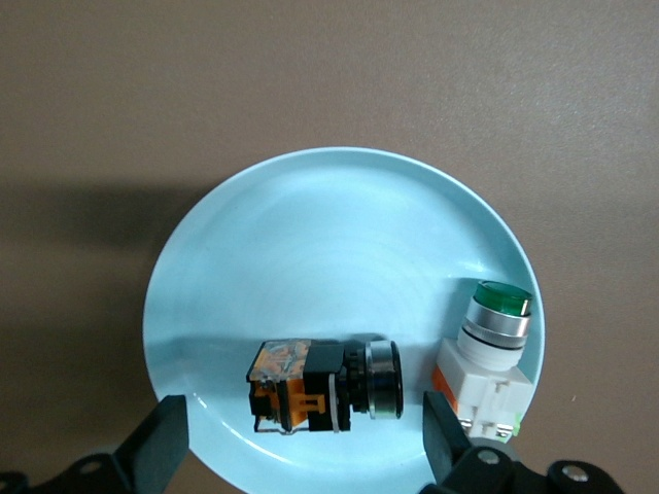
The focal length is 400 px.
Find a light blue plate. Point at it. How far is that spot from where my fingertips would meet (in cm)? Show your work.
Where the fingertips would meet: pixel (307, 402), depth ≈ 16.4 cm
Light blue plate: pixel (331, 242), depth ≈ 18.8 cm
Ahead = object depth - fingertip depth = 18.8 - 16.4 = 2.4 cm
Right of the fingertips ≈ 0.9 cm
Down from the fingertips ≈ -6.6 cm
Total distance = √(ahead² + right² + down²) = √(2.4² + 0.9² + (-6.6)²) = 7.1 cm
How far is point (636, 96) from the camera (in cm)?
17.1
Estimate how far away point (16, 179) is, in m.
0.187
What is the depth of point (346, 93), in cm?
17.5
